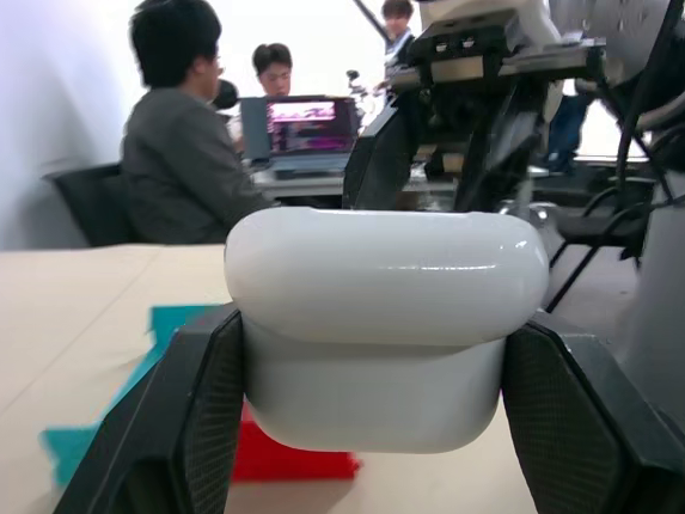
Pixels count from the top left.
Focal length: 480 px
1. How far off is the case from whoever took this picture?
That's 7.8 cm.
2. Edge to edge, how wide is the case?
I'd put it at 4.7 cm.
